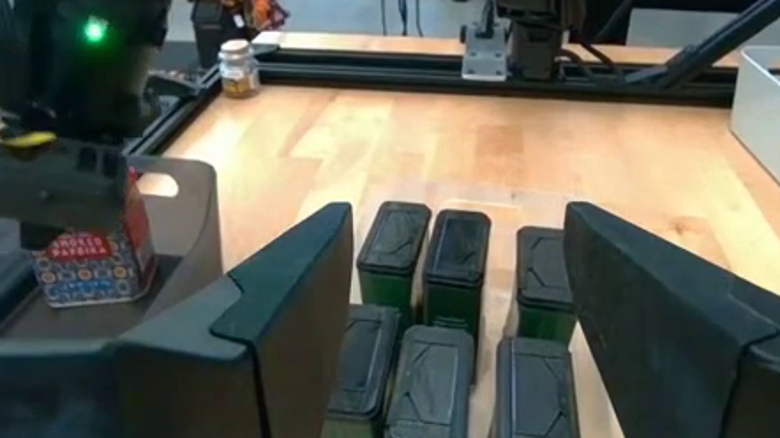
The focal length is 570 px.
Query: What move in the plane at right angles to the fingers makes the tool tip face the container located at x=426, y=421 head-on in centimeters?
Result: left by 0.1 centimeters, down by 11.9 centimeters
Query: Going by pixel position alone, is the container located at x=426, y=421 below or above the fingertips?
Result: below
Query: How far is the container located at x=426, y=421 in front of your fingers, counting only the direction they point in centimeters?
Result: 6.9 centimeters
